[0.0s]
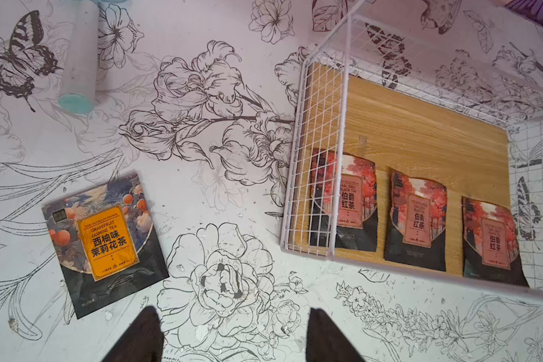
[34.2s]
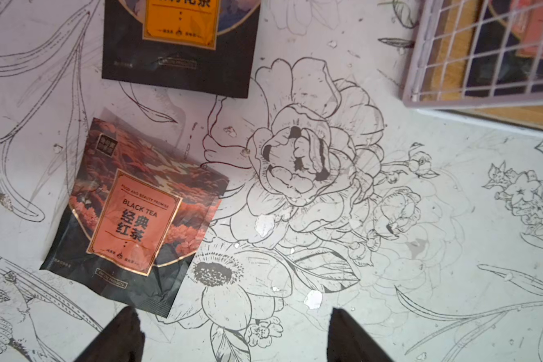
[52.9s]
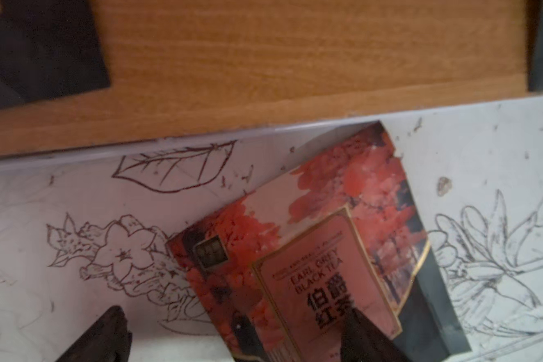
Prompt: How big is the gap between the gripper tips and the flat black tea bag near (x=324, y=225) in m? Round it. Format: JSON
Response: {"answer_m": 0.04}

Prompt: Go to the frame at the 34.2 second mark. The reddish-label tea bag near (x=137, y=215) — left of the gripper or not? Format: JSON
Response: {"answer": true}

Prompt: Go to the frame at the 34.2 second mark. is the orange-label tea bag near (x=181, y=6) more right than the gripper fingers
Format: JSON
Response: {"answer": false}

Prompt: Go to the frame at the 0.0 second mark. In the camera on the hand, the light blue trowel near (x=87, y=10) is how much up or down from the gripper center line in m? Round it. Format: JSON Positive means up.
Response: {"up_m": 0.09}

